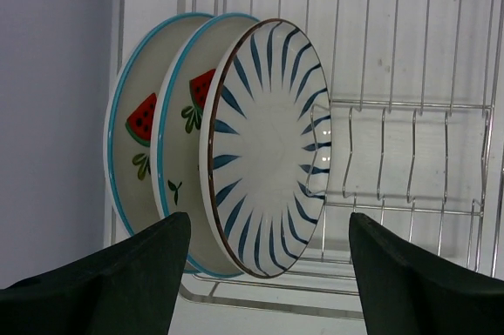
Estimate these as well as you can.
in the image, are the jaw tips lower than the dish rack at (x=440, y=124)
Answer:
Yes.
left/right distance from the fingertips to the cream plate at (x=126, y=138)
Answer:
8.9 centimeters left.
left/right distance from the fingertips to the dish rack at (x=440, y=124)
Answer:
17.7 centimeters right.
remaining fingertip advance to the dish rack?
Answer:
Roughly 19.6 centimeters.
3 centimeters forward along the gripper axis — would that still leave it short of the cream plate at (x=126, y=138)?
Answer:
Yes.
